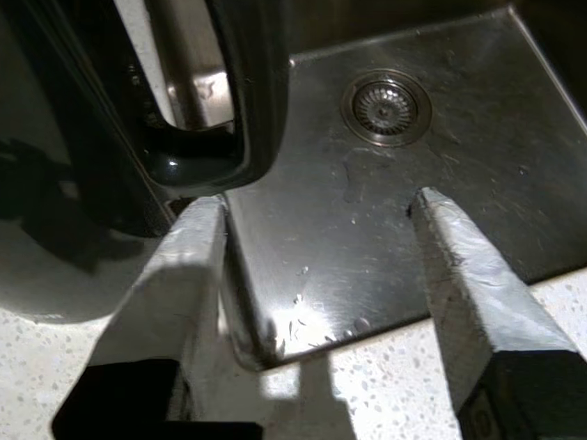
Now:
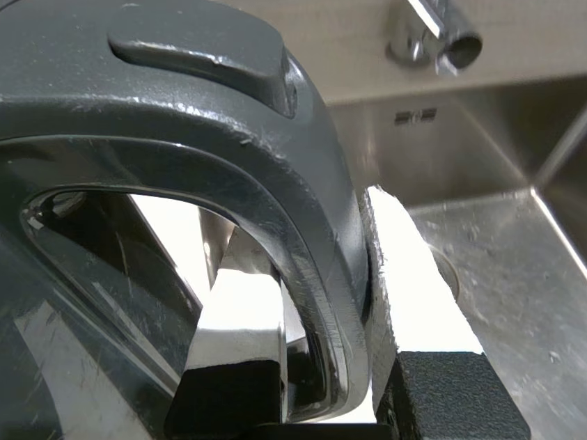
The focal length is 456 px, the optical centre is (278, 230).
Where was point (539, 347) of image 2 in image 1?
[509, 161]
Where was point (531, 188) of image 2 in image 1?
[509, 5]
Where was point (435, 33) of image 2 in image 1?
out of view
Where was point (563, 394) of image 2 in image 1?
[530, 201]
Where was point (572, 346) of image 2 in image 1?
[541, 158]
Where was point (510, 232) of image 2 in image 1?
[485, 54]
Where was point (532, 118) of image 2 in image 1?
out of view
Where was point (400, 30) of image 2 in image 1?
out of view
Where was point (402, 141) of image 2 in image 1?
out of view
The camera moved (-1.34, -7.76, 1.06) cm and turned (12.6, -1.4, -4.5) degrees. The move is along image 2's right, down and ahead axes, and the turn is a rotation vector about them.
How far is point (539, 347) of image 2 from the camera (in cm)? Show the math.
Match in image 1: (509, 161)
Lens distortion: small
Corrected for the turn = (509, 161) rotated by (-12.6, 1.4, 4.5) degrees = (523, 280)
Parallax in y = 280 - 347 = -67 px
Pixels from centre = 280 - 230 = 50 px
Depth = (focal length · move down - pixels from centre · move ahead) / parallax = (456 · (-7.76) - 50 · 1.06) / (-67) = (-3538.56 - 53) / (-67) = -3591.56 / (-67) = 53.6 cm
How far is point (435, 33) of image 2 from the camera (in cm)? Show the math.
Match in image 1: out of view, so can't triangulate
Estimated depth ≈ 40.6 cm
